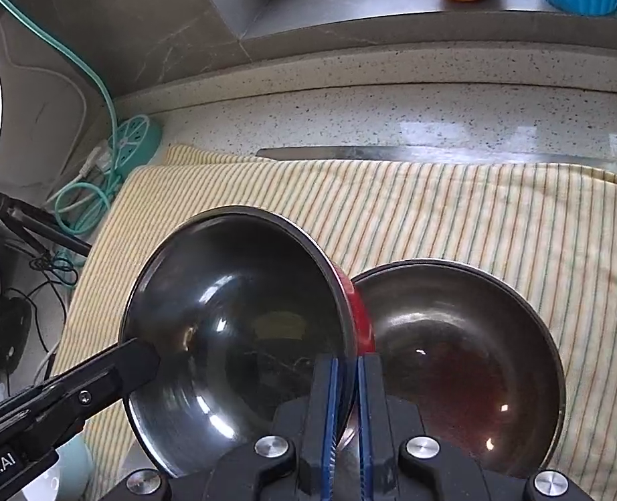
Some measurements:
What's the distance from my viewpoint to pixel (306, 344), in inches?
6.2 in.
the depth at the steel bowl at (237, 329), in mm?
About 171 mm from the camera.
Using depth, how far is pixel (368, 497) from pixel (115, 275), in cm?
My estimate is 43.5 cm.
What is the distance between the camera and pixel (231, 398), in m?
About 0.165 m from the camera.
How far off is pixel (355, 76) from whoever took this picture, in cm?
Its depth is about 44.1 cm.
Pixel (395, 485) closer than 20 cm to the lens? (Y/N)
Y.
